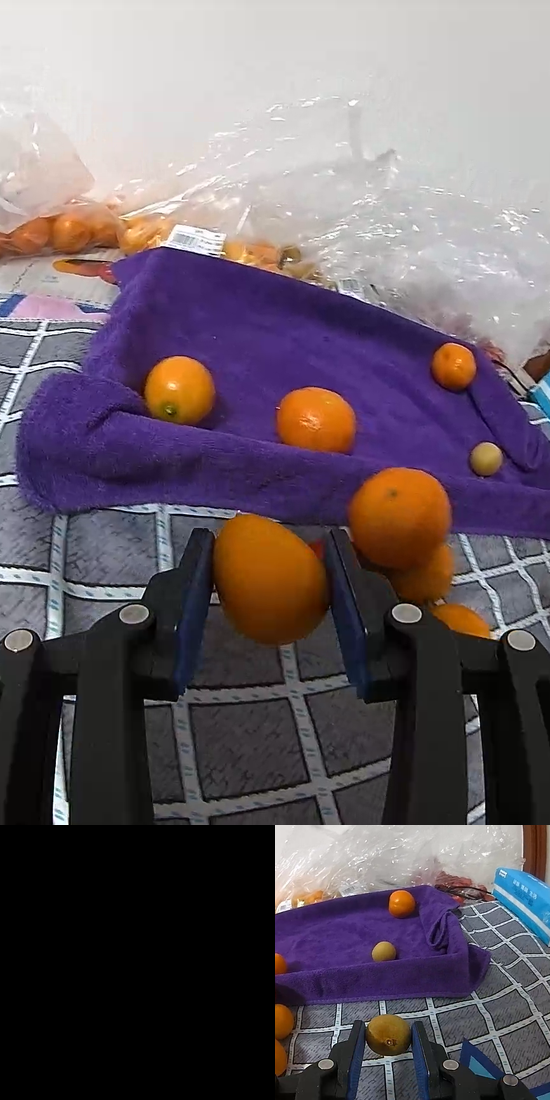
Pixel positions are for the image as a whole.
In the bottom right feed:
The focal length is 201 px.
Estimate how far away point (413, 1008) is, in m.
0.170
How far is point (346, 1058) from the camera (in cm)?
8.2
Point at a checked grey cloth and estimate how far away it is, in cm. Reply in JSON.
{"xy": [530, 1001], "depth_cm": 13.9}
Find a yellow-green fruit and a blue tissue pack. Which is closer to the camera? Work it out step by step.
Yellow-green fruit: at (388, 1039), depth ≈ 10.7 cm
Blue tissue pack: at (540, 906), depth ≈ 19.3 cm
Depths: 10.7 < 19.3
Closer to the camera: yellow-green fruit
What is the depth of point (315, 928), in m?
0.318
